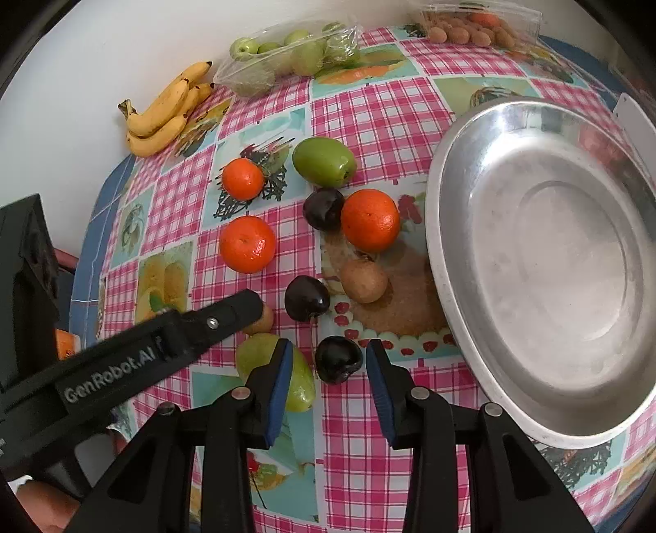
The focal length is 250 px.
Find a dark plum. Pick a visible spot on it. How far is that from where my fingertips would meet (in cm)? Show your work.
Where the fingertips would meet: at (328, 351), depth ≈ 12.9 cm
Dark plum: at (338, 360), depth ≈ 13.0 cm
Forward = object depth − fingertip depth = 13.0 − 12.9 = 0.1 cm
Right of the fingertips ≈ 0.5 cm
Down from the fingertips ≈ 0.5 cm
Straight-line distance = √(forward² + right² + down²) = √(0.1² + 0.5² + 0.5²) = 0.7 cm
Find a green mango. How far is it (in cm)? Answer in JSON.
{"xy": [323, 161], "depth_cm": 15.2}
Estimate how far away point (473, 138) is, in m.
0.124
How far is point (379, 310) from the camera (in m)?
0.149
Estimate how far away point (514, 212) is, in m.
0.128
